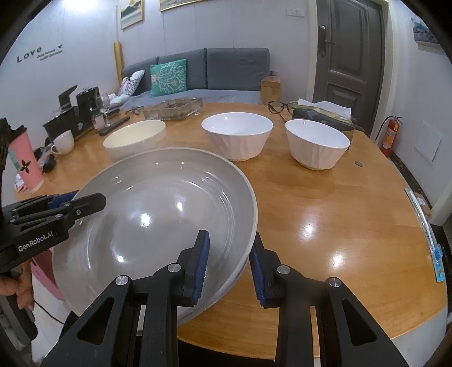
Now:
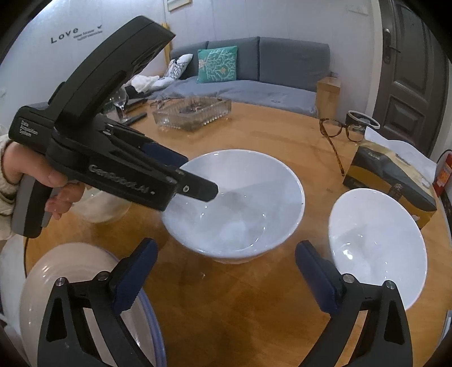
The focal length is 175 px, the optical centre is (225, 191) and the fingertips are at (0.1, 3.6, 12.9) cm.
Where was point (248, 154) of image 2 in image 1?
[236, 114]
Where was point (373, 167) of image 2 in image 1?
[305, 116]
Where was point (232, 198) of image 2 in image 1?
[235, 136]
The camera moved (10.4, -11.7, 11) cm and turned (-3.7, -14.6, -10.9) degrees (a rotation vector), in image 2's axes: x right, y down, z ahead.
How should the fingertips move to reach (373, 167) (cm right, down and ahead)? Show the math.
Same point in image 1: (305, 116)
Lens distortion: too large to triangulate
Estimated depth ≈ 16.2 cm
Right of the camera ≈ 18.9 cm
Down from the camera ≈ -3.1 cm
Offset = (right, down, depth) − fingertips = (18.9, -3.1, 16.2) − (0.1, 3.6, 12.9) = (18.8, -6.7, 3.3) cm
Between the fingers? no
